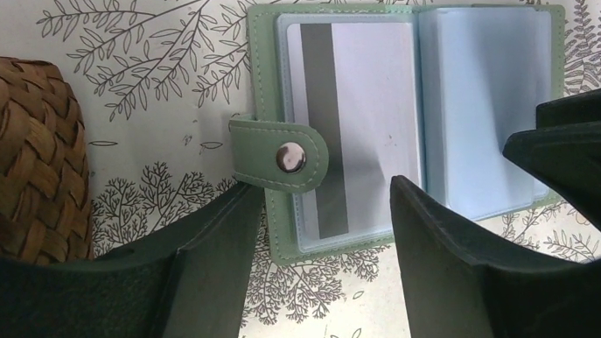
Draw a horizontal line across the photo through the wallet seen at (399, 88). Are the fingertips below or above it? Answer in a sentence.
The fingertips appear below the wallet seen at (399, 88) in the photo.
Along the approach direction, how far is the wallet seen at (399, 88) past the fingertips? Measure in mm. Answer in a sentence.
The gripper's remaining advance to be level with the wallet seen at (399, 88) is 38 mm.
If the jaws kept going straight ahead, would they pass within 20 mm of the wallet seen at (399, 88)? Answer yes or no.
no
